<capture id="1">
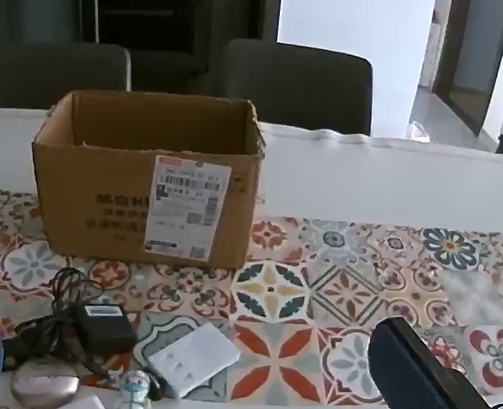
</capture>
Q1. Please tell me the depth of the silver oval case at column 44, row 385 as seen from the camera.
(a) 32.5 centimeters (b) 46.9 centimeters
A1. (a) 32.5 centimeters

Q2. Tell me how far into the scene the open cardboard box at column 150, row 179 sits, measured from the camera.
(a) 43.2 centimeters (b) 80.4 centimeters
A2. (a) 43.2 centimeters

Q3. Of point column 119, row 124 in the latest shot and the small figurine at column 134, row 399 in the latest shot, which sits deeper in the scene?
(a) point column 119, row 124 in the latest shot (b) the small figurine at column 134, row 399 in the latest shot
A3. (a) point column 119, row 124 in the latest shot

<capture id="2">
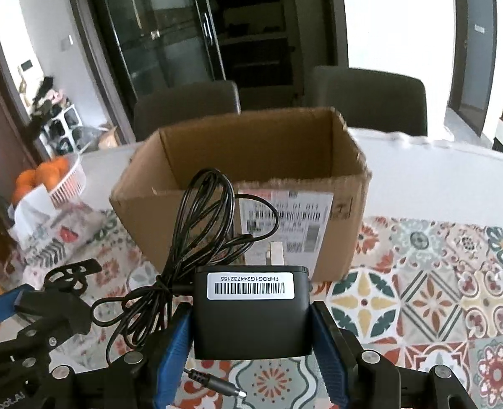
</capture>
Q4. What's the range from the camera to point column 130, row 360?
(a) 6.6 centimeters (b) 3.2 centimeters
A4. (a) 6.6 centimeters

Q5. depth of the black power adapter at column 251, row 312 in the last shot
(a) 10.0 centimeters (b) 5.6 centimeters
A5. (a) 10.0 centimeters

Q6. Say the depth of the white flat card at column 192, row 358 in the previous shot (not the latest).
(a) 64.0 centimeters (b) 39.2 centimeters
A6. (b) 39.2 centimeters

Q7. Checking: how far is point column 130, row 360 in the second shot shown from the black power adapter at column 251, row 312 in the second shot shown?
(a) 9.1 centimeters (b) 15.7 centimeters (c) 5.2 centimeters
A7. (c) 5.2 centimeters

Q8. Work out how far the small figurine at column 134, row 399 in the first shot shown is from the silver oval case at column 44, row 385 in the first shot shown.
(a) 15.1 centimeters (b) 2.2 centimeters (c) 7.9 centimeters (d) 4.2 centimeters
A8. (c) 7.9 centimeters

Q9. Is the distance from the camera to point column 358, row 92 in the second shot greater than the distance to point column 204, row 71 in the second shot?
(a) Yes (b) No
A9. (b) No

